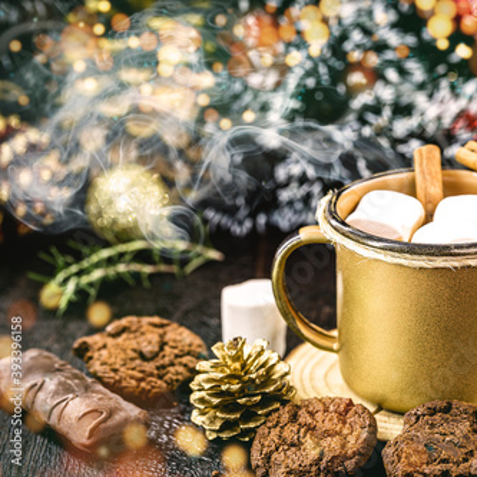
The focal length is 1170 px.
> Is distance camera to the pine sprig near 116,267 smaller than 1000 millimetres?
yep
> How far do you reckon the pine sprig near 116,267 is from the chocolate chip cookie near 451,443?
~24.7 centimetres
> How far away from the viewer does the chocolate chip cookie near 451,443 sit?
~40.5 centimetres
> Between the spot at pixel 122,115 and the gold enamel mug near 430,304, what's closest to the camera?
the gold enamel mug near 430,304
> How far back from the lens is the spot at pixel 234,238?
~64.3 centimetres
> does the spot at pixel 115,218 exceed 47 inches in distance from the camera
nope
